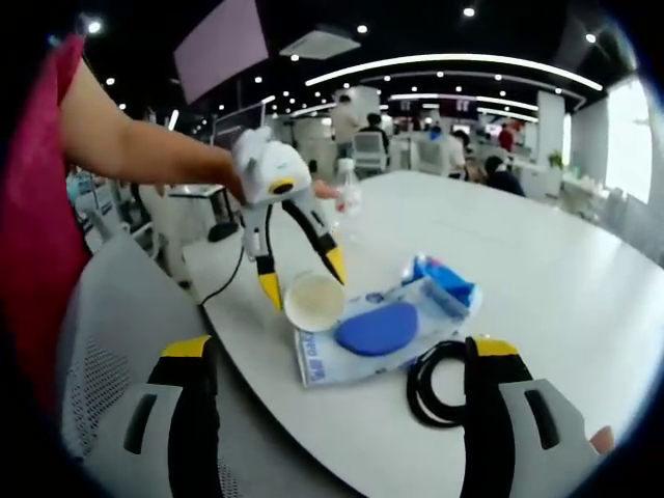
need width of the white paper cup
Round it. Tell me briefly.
Approximately 7cm.
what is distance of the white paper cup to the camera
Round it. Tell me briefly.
25cm.
